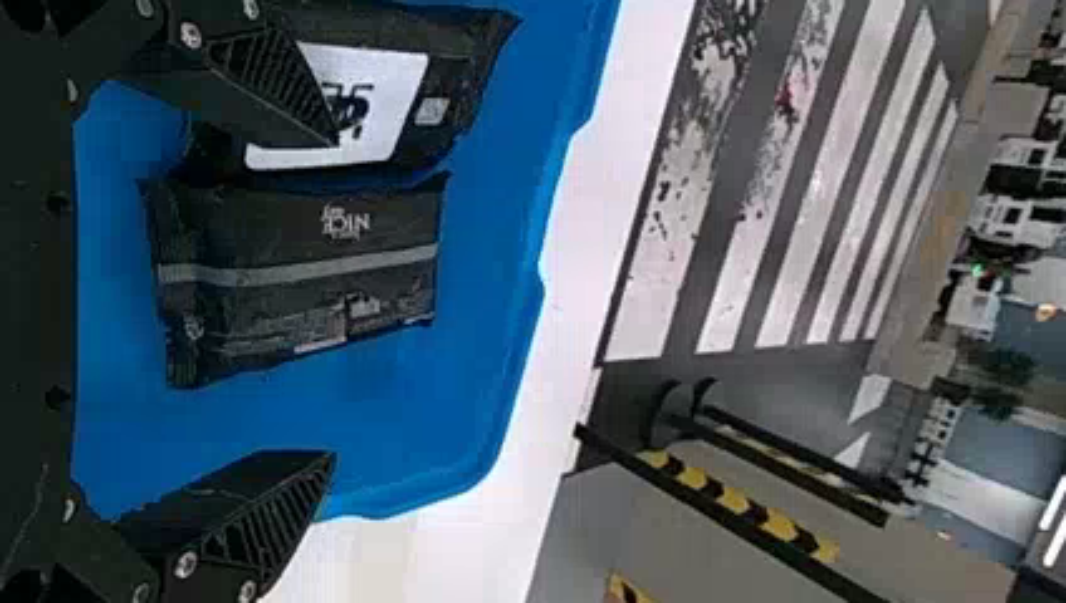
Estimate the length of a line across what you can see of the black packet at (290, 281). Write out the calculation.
Actual size ≈ 11.7 cm
Edge pixels: (156, 284), (432, 279)
Apparent size = √((432 − 156)² + (284 − 279)²) = 276 px
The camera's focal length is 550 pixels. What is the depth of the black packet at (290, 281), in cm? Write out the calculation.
Distance from the camera = focal length × actual size / apparent size = 550 × 11.7 / 276 = 23.3 cm
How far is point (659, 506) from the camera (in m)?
2.38
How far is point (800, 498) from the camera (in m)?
2.29
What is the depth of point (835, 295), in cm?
390.4
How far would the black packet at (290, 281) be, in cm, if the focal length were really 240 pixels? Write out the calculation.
Distance from the camera = focal length × actual size / apparent size = 240 × 11.7 / 276 = 10.2 cm
